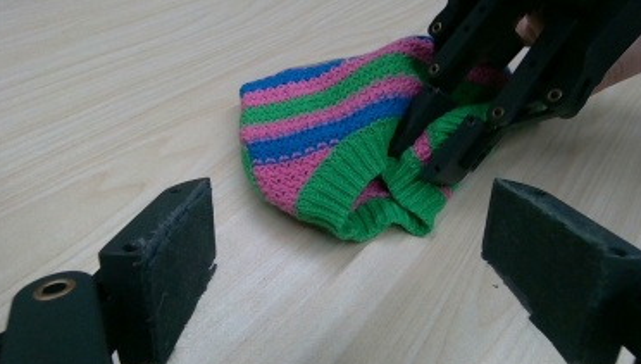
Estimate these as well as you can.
Input: Kindly provide the distance between point x=88, y=288 and the striped knit hat at x=340, y=133. Give it in centimeters.
Output: about 13.8 centimeters
Input: From where this photo was taken, how far away is the striped knit hat at x=340, y=133? Give it in centimeters.
Output: about 18.5 centimeters
Input: How far into the scene is point x=405, y=80, counting from the camera? Give it in centimeters.
Output: about 19.1 centimeters
Input: How much distance separates the camera from point x=274, y=345? Give it in centimeters.
Output: about 14.9 centimeters
Input: Give the depth of point x=18, y=18 relative to the camera. Give it in centimeters.
Output: about 29.6 centimeters
Input: What's the range from the camera to point x=143, y=102? Give it in centimeters.
Output: about 24.0 centimeters
